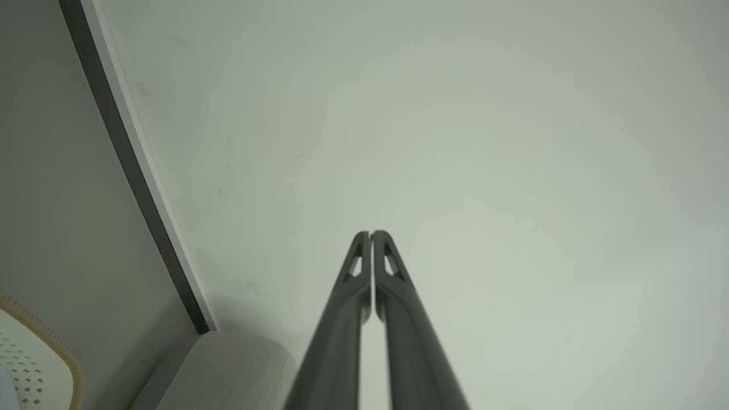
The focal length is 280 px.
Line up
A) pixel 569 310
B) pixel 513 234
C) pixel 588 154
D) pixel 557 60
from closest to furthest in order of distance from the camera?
pixel 557 60
pixel 588 154
pixel 513 234
pixel 569 310

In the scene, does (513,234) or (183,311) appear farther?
(183,311)

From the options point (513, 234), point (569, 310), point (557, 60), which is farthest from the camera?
point (569, 310)

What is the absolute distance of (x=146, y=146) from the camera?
1.812 feet

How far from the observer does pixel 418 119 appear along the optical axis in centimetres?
52.2

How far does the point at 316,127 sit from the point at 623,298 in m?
0.92

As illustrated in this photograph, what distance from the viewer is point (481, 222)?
24.95 inches

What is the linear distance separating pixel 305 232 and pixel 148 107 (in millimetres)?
393

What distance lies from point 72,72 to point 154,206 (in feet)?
0.94

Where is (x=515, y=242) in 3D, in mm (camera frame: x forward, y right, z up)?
(659, 360, -59)

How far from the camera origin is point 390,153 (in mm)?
556

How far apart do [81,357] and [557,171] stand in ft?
3.24

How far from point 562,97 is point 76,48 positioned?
2.885 feet

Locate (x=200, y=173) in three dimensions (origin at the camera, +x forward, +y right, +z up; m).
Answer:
(0.584, -0.348, 0.093)

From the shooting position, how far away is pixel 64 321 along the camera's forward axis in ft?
1.48

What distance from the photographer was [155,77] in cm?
49.0

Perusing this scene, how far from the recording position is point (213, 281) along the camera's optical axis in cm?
74.1

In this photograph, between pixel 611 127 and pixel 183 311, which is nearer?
pixel 611 127

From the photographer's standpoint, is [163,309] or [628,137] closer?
[628,137]

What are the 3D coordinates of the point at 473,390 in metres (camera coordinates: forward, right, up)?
(0.947, 0.378, -0.600)

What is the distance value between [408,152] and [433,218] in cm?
16.8

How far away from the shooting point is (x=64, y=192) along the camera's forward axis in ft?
1.48

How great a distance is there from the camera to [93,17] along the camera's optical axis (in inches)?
17.02
